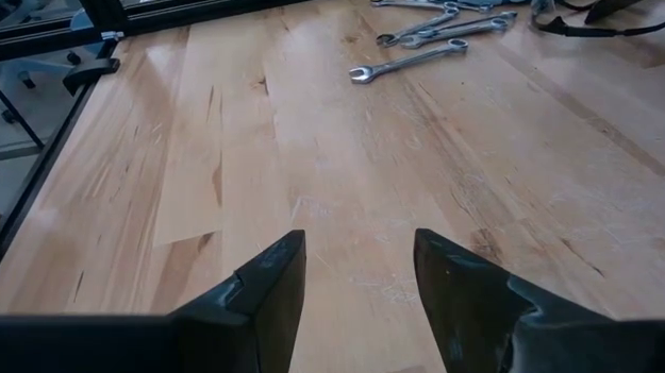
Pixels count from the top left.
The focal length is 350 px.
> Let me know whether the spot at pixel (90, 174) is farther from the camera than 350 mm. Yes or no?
no
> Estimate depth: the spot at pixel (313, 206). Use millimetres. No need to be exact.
221
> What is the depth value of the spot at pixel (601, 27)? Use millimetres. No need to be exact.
344
